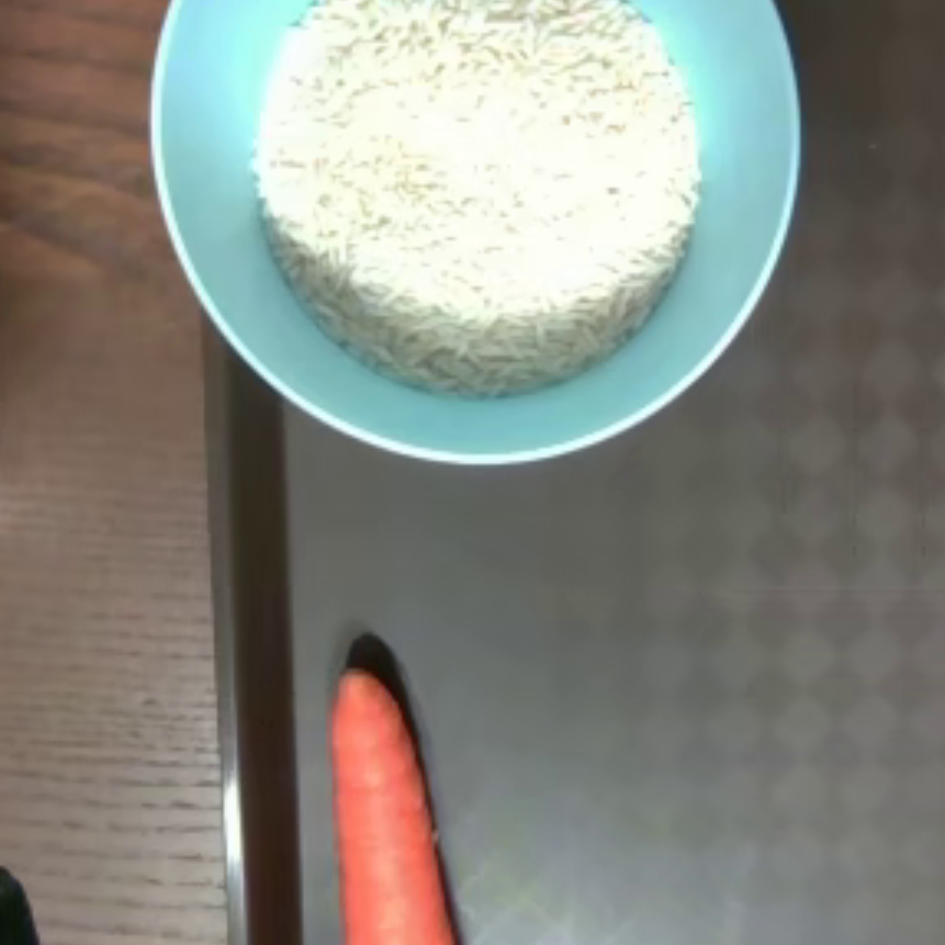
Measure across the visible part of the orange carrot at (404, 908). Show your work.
Physical span ≈ 2.3 cm
Endpoints: (348, 921), (445, 900)
Span in pixels = sqrt((445 - 348)^2 + (921 - 900)^2) = 99 px
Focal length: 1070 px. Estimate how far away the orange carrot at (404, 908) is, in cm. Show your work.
Distance = focal length * physical span / span in pixels = 1070 * 2.3 / 99 = 24.9 cm
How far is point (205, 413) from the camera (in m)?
0.249
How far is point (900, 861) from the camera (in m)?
0.279
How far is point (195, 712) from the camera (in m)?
0.261
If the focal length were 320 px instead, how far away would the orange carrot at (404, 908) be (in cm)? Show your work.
Distance = focal length * physical span / span in pixels = 320 * 2.3 / 99 = 7.4 cm
